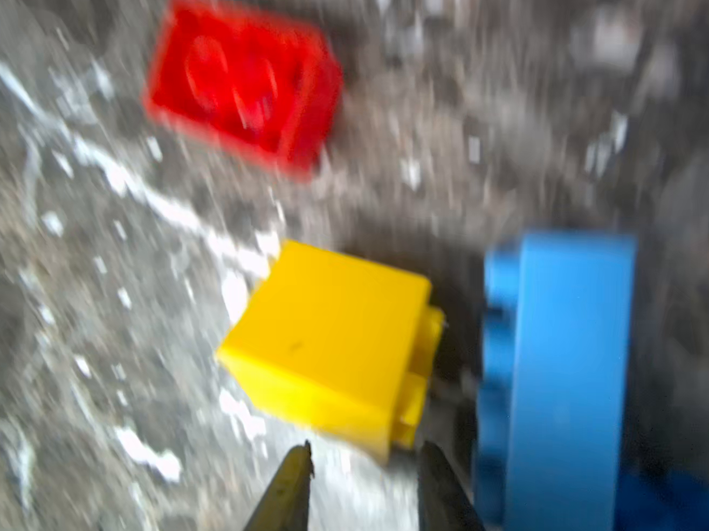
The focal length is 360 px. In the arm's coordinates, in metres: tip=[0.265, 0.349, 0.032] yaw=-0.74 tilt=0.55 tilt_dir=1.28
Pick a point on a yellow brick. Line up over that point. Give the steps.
Yellow brick: at (326, 338)
Where the gripper would land: (375, 431)
Error right in the image ≈ -0.003 m
Error up in the image ≈ 0.034 m
Image right, in the arm's axes = (cos(yaw), sin(yaw)) = (cos(-0.74), sin(-0.74)) = (0.738, -0.674)
Image up, in the arm's axes = (-sin(yaw), cos(yaw)) = (0.674, 0.738)
Move = error right × image right + error up × image up = -0.003 × (0.738, -0.674) + 0.034 × (0.674, 0.738) = (0.021, 0.027) m
Goal = tip + move = (0.265, 0.349) + (0.021, 0.027) = (0.286, 0.376) m
Length of the move = √(0.021² + 0.027²) = 0.034 m
Already lined up (within 0.02 m)? 0.034 ≥ 0.02, so no
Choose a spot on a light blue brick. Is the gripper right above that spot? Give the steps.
Light blue brick: at (567, 371)
Where the gripper would land: (375, 431)
Error right in the image ≈ 0.045 m
Error up in the image ≈ 0.029 m
Image right, in the arm's axes = (cos(yaw), sin(yaw)) = (cos(-0.74), sin(-0.74)) = (0.738, -0.674)
Image up, in the arm's axes = (-sin(yaw), cos(yaw)) = (0.674, 0.738)
Move = error right × image right + error up × image up = 0.045 × (0.738, -0.674) + 0.029 × (0.674, 0.738) = (0.053, -0.009) m
Goal = tip + move = (0.265, 0.349) + (0.053, -0.009) = (0.318, 0.340) m
Length of the move = √(0.053² + (-0.009)²) = 0.054 m
Lined up (within 0.02 m)? 0.054 ≥ 0.02, so no
